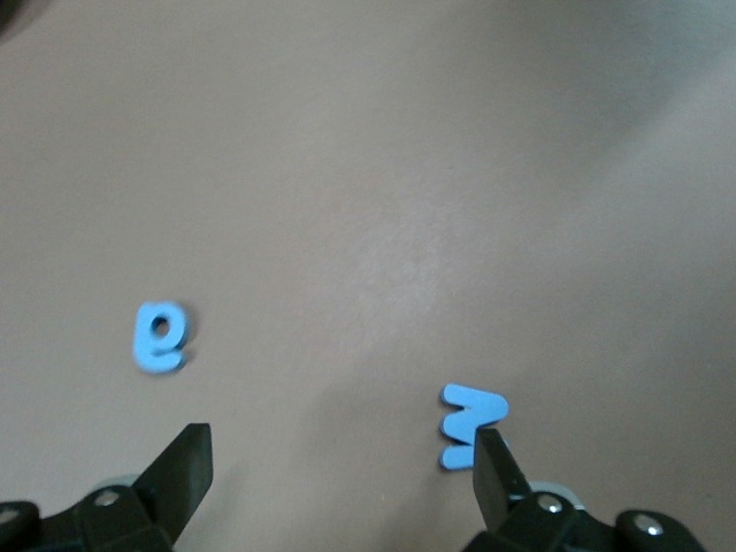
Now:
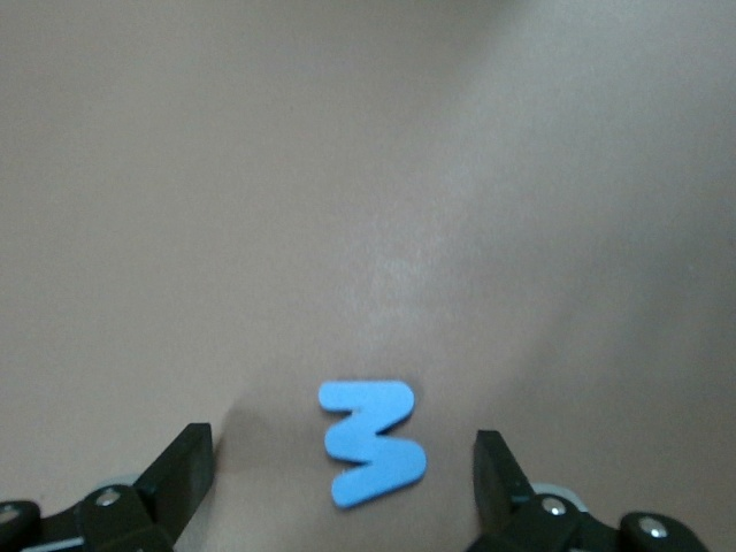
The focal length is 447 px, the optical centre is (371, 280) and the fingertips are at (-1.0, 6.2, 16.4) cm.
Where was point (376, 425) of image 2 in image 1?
[479, 421]
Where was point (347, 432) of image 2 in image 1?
[459, 421]
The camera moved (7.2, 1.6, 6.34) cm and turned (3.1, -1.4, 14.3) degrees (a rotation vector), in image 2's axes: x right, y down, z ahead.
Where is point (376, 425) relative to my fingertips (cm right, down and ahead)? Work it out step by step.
Match in image 1: (479, 421)
Lens distortion: small
With the camera's turn undone = (479, 421) rotated by (-3.1, 1.4, -14.3) degrees = (528, 415)
Disparity in x = 528 - 376 = 152 px
Pixels from centre = 528 - 371 = 157 px
Depth = (focal length * move right - pixels from centre * move ahead) / disparity = (447 * 7.2 - 157 * 6.34) / 152 = (3218.4 - 995.38) / 152 = 2223.02 / 152 = 14.6 cm
Right of the camera = (x - centre x) * depth / focal length = (376 - 371) * 14.6 / 447 = 0.2 cm
Down from the camera = (y - centre y) * depth / focal length = (425 - 280) * 14.6 / 447 = 4.7 cm
Offset = (right, down, depth) - fingertips = (0.2, 4.7, 14.6) - (-1.0, 6.2, 16.4) = (1.2, -1.5, -1.8) cm
If I closed now, would that point be between the fingertips? maybe
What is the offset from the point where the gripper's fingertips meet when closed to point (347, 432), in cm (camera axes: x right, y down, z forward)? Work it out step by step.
Match in image 1: (459, 421)
Lens distortion: small
With the camera's turn undone = (459, 421) rotated by (-3.1, 1.4, -14.3) degrees = (508, 420)
Disparity in x = 508 - 347 = 161 px
Pixels from centre = 508 - 371 = 137 px
Depth = (focal length * move right - pixels from centre * move ahead) / disparity = (447 * 7.2 - 137 * 6.34) / 161 = (3218.4 - 868.58) / 161 = 2349.82 / 161 = 14.6 cm
Right of the camera = (x - centre x) * depth / focal length = (347 - 371) * 14.6 / 447 = -0.8 cm
Down from the camera = (y - centre y) * depth / focal length = (432 - 280) * 14.6 / 447 = 5.0 cm
Offset = (right, down, depth) - fingertips = (-0.8, 5.0, 14.6) - (-1.0, 6.2, 16.4) = (0.2, -1.2, -1.8) cm
If I closed now, would that point be between the fingertips? maybe
